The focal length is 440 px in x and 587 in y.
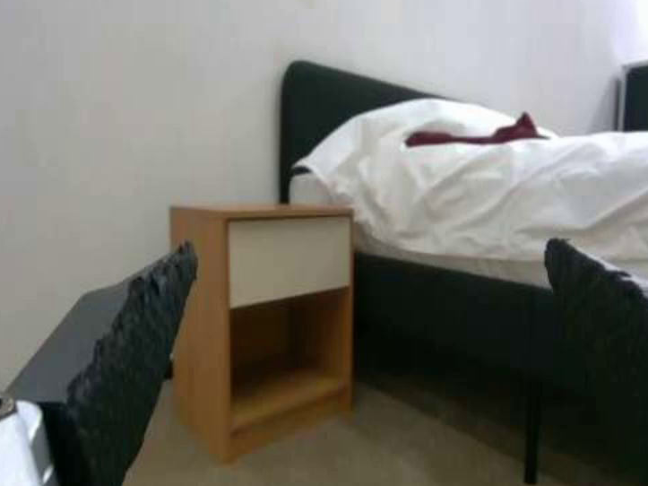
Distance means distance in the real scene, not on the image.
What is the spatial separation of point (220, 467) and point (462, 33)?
80.67 inches

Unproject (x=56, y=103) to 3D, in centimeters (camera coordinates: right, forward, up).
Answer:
(-73.9, 124.4, 28.9)

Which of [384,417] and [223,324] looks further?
[384,417]

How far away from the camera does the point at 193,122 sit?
1484 mm

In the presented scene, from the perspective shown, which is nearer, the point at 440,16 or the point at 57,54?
the point at 57,54

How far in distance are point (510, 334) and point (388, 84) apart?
47.12 inches

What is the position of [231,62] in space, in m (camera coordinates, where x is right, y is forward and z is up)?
(-0.319, 1.551, 0.472)

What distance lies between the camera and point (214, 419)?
1.04 metres

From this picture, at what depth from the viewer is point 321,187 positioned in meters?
1.32

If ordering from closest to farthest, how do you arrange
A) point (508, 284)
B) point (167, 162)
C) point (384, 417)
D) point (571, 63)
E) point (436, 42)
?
point (508, 284) → point (384, 417) → point (167, 162) → point (436, 42) → point (571, 63)

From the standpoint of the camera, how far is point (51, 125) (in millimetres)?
1239

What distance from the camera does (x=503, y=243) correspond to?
925mm

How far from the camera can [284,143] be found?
1693 millimetres

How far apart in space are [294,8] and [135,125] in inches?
27.15

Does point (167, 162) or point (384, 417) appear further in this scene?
point (167, 162)

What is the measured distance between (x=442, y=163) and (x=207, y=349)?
675mm

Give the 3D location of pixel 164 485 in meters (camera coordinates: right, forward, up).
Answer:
(-0.340, 0.934, -0.390)

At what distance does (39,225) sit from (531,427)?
4.322 feet

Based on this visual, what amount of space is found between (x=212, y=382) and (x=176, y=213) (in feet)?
1.19

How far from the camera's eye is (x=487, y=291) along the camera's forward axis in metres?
0.97

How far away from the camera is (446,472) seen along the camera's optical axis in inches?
37.99

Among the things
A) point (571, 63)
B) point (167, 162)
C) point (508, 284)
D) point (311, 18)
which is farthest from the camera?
point (571, 63)

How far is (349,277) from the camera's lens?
4.032 ft
